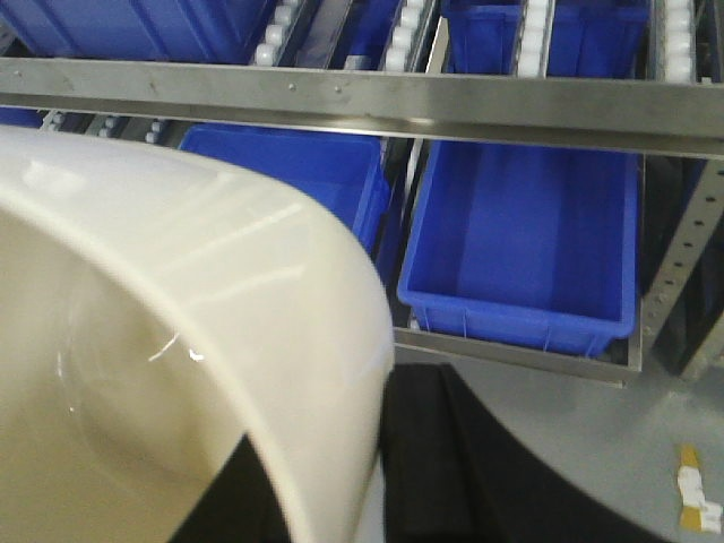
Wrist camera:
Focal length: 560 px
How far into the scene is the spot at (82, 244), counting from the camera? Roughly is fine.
about 8 cm

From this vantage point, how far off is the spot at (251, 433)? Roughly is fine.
about 8 cm

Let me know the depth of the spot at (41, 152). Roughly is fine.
about 10 cm

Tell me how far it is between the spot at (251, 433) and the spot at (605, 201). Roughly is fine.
about 108 cm

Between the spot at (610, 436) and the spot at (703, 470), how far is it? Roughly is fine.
about 15 cm

